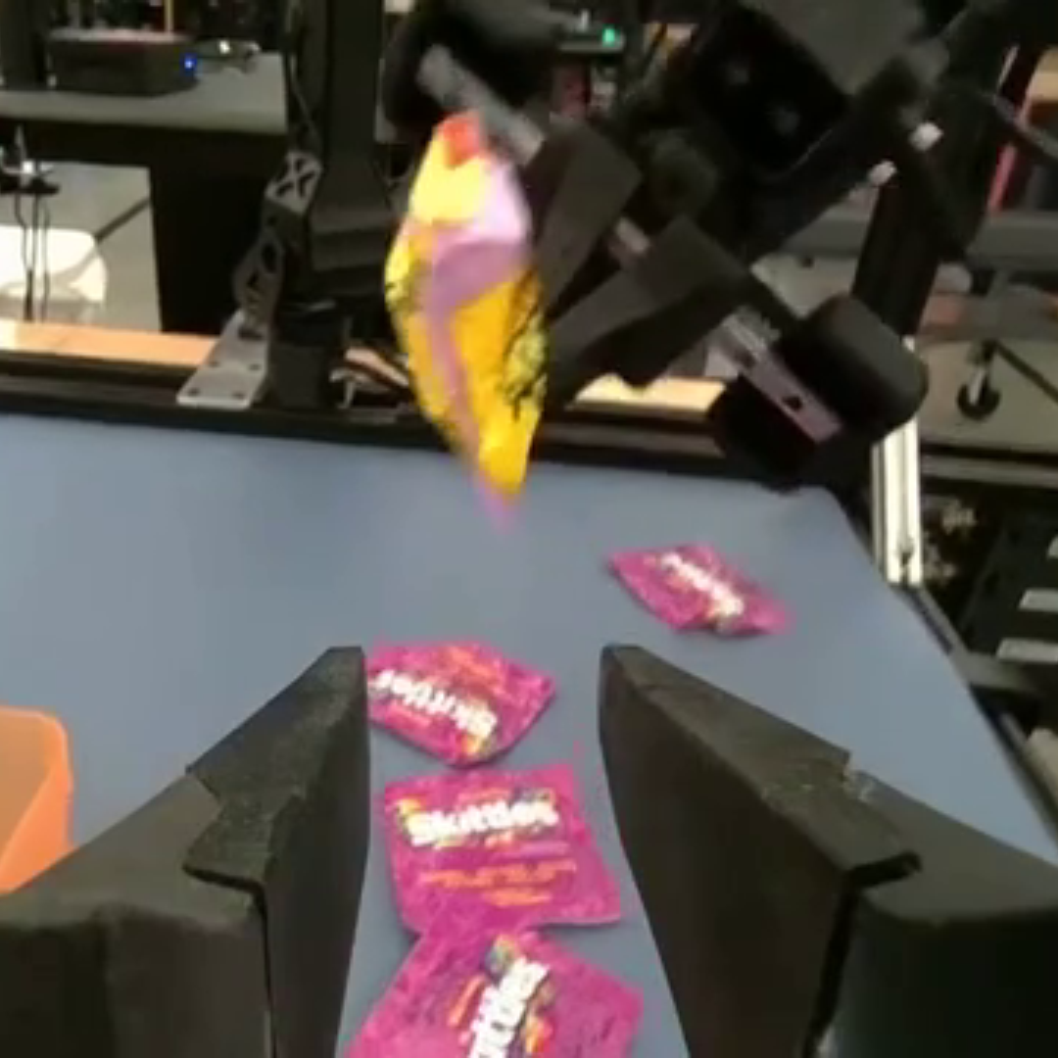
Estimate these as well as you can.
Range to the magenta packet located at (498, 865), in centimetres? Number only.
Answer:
34.7
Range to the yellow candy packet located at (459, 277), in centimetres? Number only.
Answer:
20.0
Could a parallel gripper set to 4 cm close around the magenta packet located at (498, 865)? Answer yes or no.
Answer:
no
